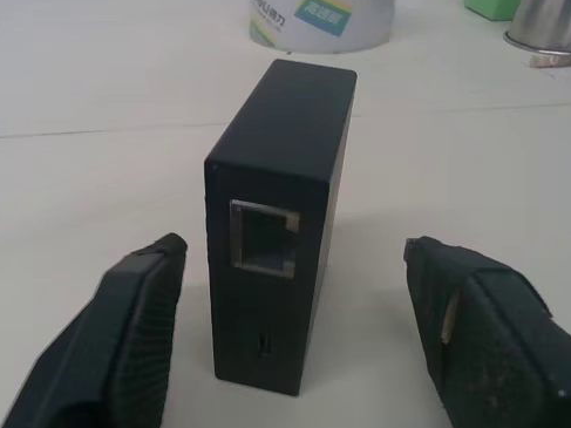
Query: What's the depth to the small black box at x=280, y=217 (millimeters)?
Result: About 81 millimeters from the camera.
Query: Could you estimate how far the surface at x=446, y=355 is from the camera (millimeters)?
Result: 82 millimeters, roughly.
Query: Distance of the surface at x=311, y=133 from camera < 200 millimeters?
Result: Yes.
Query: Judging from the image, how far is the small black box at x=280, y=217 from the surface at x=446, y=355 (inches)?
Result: They're about 1.5 inches apart.
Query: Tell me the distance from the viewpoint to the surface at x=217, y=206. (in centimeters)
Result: The camera is 8.2 centimeters from the surface at x=217, y=206.
